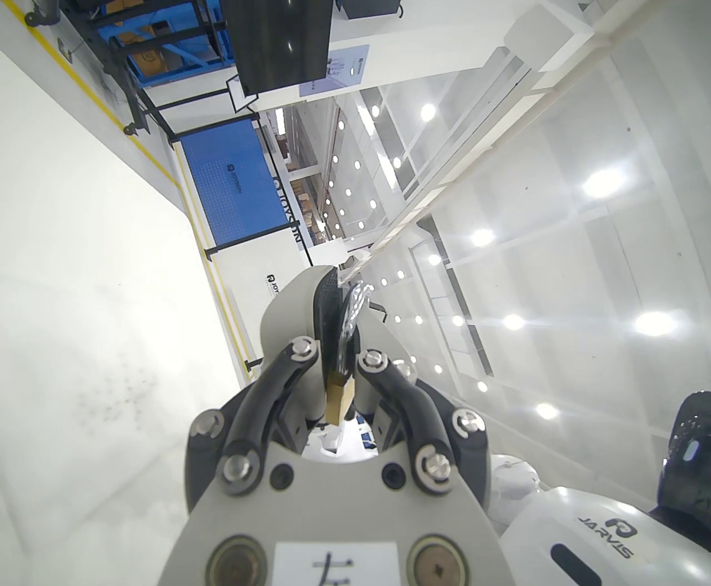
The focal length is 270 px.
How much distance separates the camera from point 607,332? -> approx. 360.0 cm
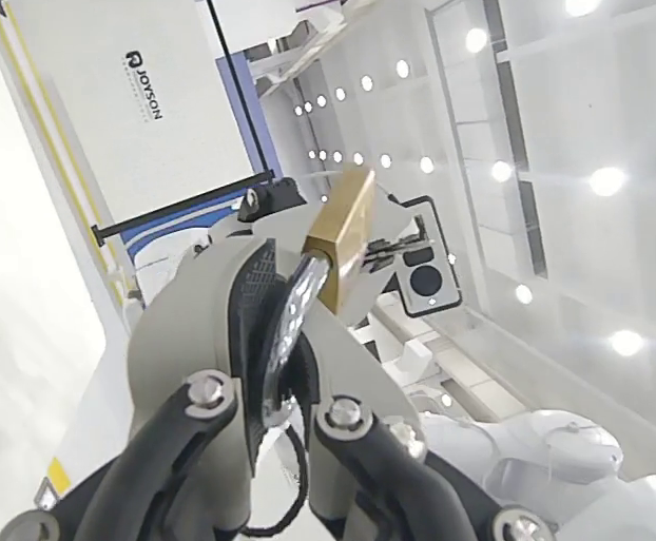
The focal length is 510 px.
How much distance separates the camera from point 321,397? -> approx. 10.1 cm
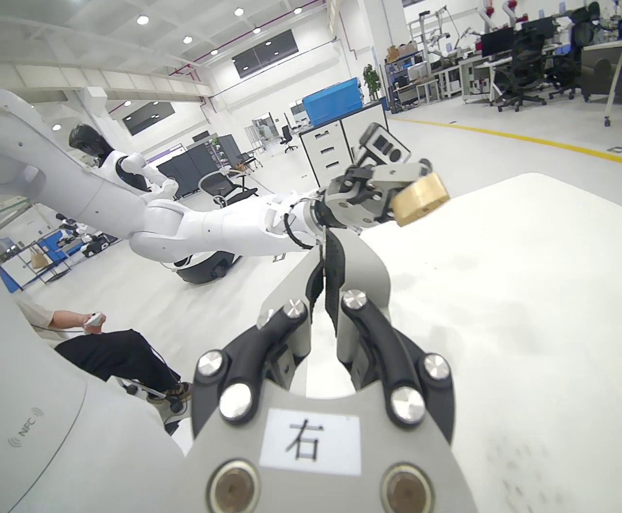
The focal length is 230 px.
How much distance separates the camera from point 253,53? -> approx. 567.6 cm
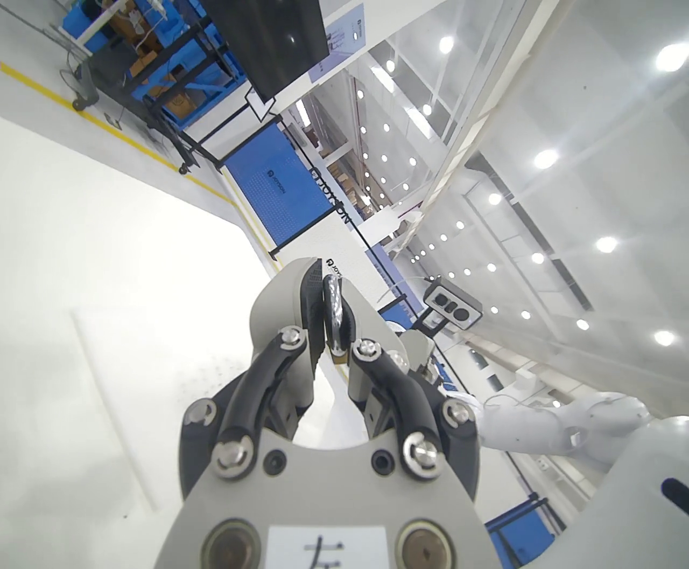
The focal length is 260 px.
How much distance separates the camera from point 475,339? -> approx. 675.9 cm
